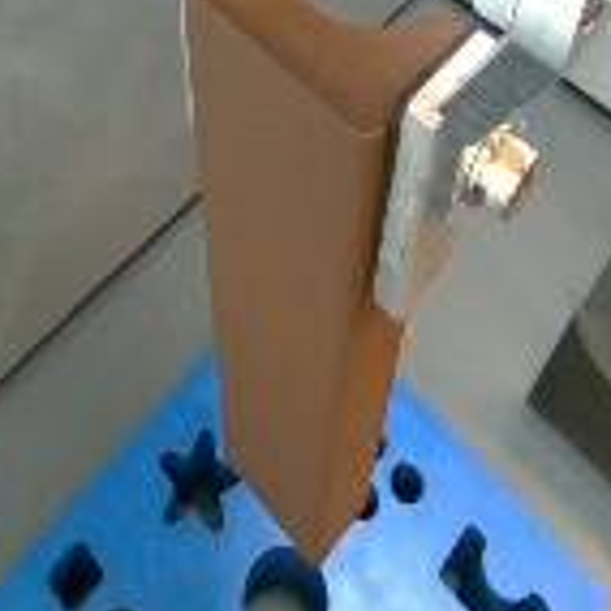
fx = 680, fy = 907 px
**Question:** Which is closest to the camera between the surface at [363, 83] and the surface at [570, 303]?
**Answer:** the surface at [363, 83]

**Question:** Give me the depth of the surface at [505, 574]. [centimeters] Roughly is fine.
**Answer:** 35 centimetres

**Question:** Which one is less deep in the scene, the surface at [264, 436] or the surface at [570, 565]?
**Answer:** the surface at [264, 436]

